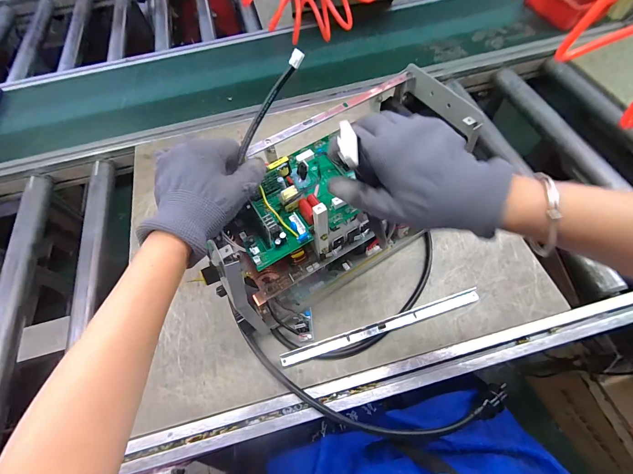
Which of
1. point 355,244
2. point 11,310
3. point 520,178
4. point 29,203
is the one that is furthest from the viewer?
point 29,203

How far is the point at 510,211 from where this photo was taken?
0.709ft

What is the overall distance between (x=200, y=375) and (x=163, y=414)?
6.8 centimetres

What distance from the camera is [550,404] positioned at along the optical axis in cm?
95.1

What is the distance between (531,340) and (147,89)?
1.039 m

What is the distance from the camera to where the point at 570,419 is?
0.897 meters

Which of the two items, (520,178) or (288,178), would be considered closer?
(520,178)

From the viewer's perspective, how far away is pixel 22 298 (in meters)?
0.566

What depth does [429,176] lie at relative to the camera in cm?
22.7

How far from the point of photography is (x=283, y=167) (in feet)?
1.200

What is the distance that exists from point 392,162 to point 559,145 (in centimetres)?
67.1

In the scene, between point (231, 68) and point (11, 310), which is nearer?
point (11, 310)

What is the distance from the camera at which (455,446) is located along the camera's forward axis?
1.383 feet

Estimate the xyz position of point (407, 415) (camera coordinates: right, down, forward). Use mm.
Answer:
(144, 281, 464)

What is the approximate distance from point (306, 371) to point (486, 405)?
11.18 inches

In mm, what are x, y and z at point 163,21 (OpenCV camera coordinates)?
(-532, -753, 1030)

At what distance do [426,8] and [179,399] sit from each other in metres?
1.182

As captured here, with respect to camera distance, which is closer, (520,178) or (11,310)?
(520,178)

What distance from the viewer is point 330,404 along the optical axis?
421mm

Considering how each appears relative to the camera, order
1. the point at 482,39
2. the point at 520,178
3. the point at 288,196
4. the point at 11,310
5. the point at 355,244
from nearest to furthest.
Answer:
the point at 520,178
the point at 288,196
the point at 355,244
the point at 11,310
the point at 482,39

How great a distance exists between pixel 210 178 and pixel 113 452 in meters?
0.209

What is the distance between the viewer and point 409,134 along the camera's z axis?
0.229 meters

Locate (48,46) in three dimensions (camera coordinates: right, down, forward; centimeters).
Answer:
(-96.7, -68.9, 106.7)
